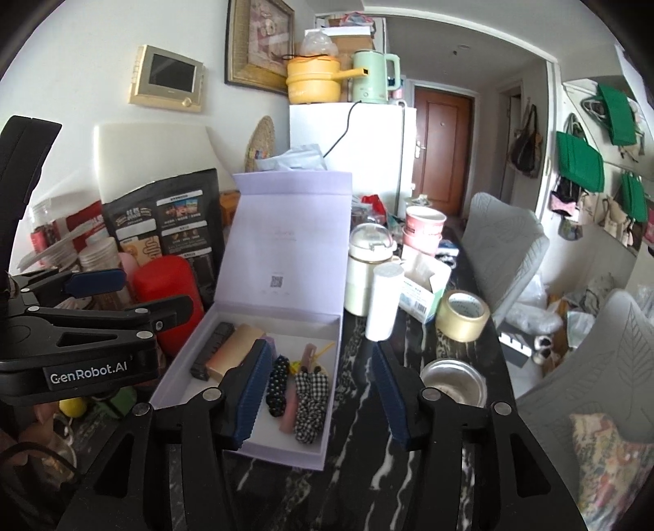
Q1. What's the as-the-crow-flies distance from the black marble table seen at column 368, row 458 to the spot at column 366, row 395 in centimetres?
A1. 9.7 cm

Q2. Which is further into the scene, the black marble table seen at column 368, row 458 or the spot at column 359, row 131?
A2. the spot at column 359, row 131

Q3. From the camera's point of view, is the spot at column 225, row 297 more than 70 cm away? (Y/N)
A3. N

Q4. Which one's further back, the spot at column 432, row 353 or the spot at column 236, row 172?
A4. the spot at column 236, row 172

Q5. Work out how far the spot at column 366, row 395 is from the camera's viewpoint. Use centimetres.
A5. 32.7 cm

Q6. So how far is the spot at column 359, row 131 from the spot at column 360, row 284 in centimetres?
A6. 70.6 cm

